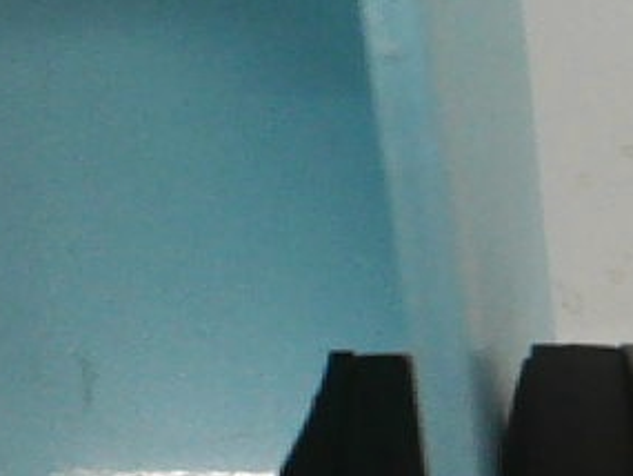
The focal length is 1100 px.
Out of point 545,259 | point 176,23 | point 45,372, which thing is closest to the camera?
point 176,23

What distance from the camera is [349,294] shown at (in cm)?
19.9

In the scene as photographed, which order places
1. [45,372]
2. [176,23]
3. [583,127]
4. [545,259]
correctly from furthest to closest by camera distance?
[583,127] > [545,259] > [45,372] > [176,23]

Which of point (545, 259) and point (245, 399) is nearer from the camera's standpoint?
point (245, 399)

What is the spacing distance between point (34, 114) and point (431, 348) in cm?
10.8

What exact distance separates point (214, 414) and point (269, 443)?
0.01m

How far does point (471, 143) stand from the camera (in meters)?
0.13

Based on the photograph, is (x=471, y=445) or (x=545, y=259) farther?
(x=545, y=259)

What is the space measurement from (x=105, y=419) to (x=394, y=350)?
57 millimetres

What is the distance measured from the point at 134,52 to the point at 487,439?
0.412 ft

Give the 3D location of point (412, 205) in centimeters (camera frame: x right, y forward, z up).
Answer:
(1.3, 14.7, 0.4)

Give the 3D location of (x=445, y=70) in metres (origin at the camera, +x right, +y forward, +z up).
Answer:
(0.012, 0.106, 0.016)

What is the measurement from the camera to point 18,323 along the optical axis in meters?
0.22

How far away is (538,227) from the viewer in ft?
0.86

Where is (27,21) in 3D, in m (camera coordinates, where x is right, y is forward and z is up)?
(-0.050, 0.198, 0.038)

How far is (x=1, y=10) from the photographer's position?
0.655 ft

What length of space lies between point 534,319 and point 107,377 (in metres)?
0.08

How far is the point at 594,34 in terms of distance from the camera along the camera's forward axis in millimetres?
296

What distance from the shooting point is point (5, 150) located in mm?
208

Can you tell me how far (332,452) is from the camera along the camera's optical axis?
0.312 ft

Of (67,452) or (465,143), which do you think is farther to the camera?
(67,452)

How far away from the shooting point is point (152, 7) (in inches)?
7.63

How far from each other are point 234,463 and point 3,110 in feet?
0.25
